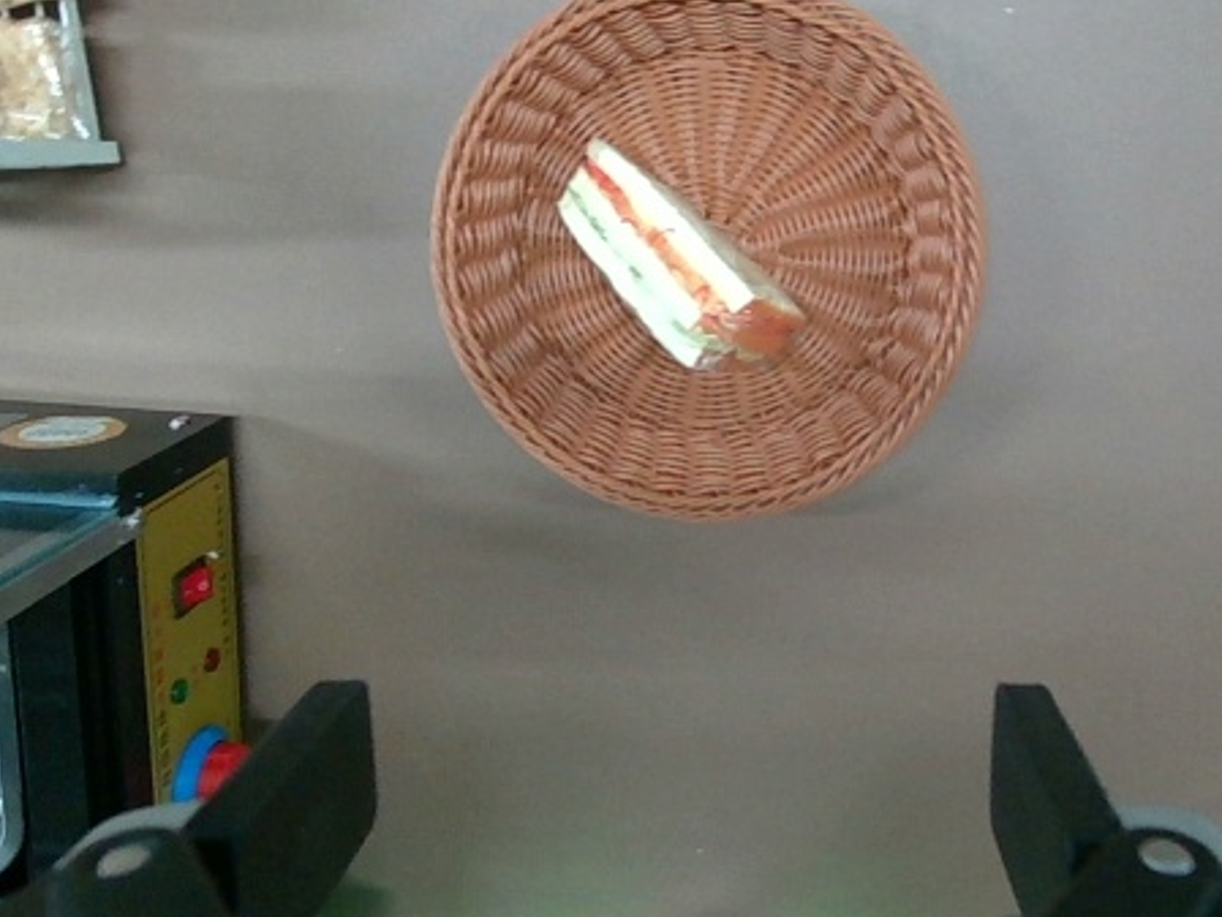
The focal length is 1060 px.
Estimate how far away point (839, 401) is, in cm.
60.4
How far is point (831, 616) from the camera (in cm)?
65.9
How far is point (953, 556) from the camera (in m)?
0.650
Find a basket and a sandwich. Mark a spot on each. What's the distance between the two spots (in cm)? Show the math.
Basket: at (904, 134), depth ≈ 56.4 cm
Sandwich: at (673, 257), depth ≈ 51.2 cm
Difference across the image ≈ 13.8 cm
Depth difference = 56.4 - 51.2 = 5.2 cm
Distance = √(difference across the image² + depth difference²) = √(13.8² + 5.2²) = 14.7 cm
